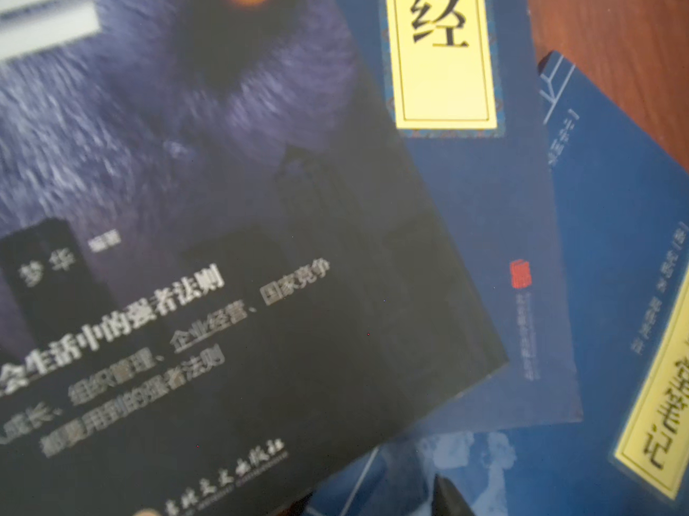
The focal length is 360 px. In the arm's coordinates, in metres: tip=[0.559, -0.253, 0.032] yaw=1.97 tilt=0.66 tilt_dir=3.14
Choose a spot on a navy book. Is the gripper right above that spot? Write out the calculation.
Navy book: at (439, 20)
Going straight down, the gripper lands at: (352, 481)
Gap right in the picture ≈ 0.026 m
Gap up in the picture ≈ 0.130 m
Picture right, in the arm's axes = (cos(yaw), sin(yaw)) = (cos(1.97), sin(1.97)) = (-0.389, 0.921)
Picture up, in the arm's axes = (-sin(yaw), cos(yaw)) = (-0.921, -0.389)
Move = gap right * picture right + gap up * picture up = 0.026 * (-0.389, 0.921) + 0.130 * (-0.921, -0.389) = (-0.130, -0.027) m
Target = tip + move = (0.559, -0.253) + (-0.130, -0.027) = (0.429, -0.280) m
Length of the move = sqrt((-0.130)^2 + (-0.027)^2) = 0.133 m
Lined up (within 0.02 m)? 0.133 >= 0.02, so no
